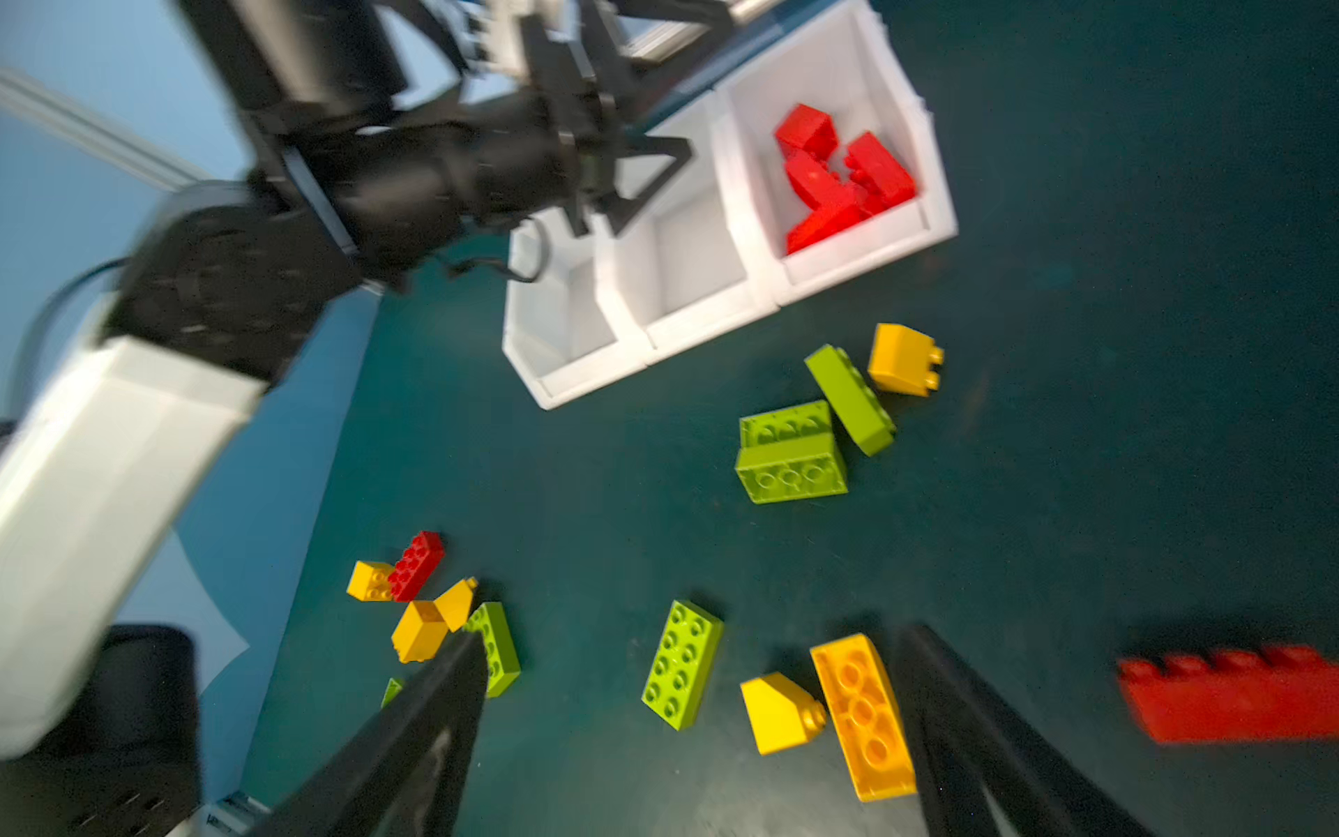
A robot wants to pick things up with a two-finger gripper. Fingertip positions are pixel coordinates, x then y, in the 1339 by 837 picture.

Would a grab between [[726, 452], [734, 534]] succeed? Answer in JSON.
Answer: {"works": false, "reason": "misses"}

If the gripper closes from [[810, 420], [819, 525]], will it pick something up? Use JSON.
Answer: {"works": true}

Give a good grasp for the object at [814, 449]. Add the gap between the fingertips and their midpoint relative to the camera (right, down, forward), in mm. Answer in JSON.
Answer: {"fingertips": [[791, 435], [799, 515]], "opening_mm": 53, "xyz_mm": [88, 47, 322]}

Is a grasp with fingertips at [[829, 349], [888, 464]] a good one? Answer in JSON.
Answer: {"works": true}

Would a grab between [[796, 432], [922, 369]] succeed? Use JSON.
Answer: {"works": false, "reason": "blocked"}

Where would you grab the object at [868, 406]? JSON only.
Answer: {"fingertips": [[798, 380], [892, 458]]}

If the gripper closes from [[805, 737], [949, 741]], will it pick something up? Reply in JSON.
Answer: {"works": false, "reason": "blocked"}

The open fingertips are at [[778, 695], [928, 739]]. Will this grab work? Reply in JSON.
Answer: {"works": false, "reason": "blocked"}

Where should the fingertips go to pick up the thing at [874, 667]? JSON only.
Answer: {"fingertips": [[850, 619], [888, 813]]}

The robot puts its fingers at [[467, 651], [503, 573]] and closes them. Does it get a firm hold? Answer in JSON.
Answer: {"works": false, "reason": "slips"}

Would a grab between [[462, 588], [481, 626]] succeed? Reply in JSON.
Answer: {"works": true}

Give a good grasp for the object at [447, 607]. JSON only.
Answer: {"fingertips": [[470, 629], [480, 568]]}

